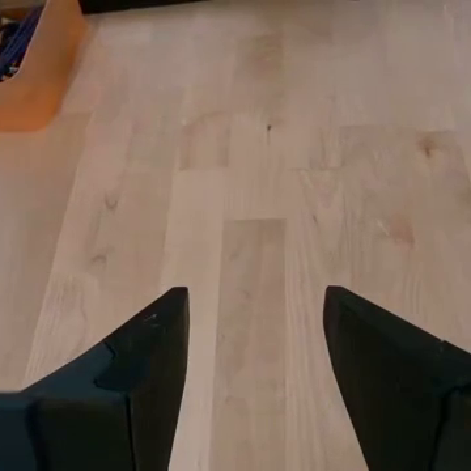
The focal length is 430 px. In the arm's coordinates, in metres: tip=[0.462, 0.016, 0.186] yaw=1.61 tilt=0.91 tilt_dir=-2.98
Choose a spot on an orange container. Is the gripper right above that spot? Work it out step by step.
Orange container: at (13, 105)
Going straight down, the gripper lands at: (278, 421)
Error right in the image: about -0.219 m
Error up in the image: about 0.266 m
Image right, in the arm's axes = (cos(yaw), sin(yaw)) = (cos(1.61), sin(1.61)) = (-0.039, 0.999)
Image up, in the arm's axes = (-sin(yaw), cos(yaw)) = (-0.999, -0.039)
Move = error right * image right + error up * image up = -0.219 * (-0.039, 0.999) + 0.266 * (-0.999, -0.039) = (-0.257, -0.229) m
Target = tip + move = (0.462, 0.016) + (-0.257, -0.229) = (0.205, -0.213) m
Distance to move = sqrt((-0.257)^2 + (-0.229)^2) = 0.344 m
Lined up (within 0.02 m)? 0.344 >= 0.02, so no
